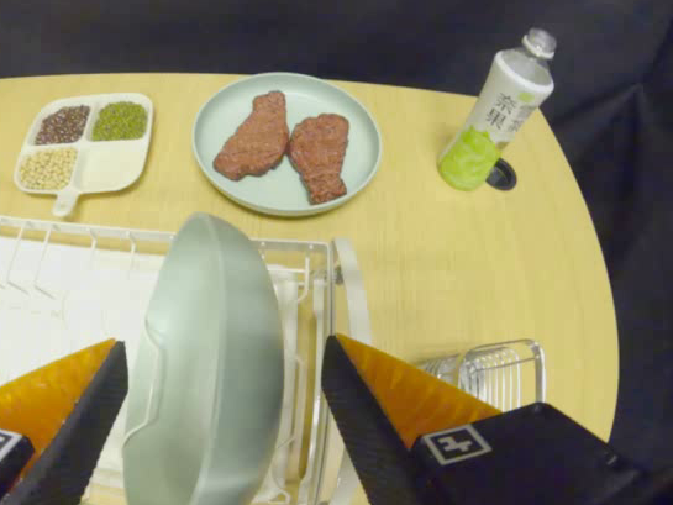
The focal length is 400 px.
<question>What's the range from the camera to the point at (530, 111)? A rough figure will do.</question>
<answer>approx. 32 cm</answer>
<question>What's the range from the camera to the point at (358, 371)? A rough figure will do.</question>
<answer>approx. 13 cm</answer>
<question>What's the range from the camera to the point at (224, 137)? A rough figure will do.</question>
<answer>approx. 43 cm</answer>
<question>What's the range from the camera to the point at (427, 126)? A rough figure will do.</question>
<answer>approx. 51 cm</answer>
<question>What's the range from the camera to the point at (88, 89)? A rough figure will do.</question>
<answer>approx. 44 cm</answer>
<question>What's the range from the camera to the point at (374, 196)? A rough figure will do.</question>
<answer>approx. 43 cm</answer>
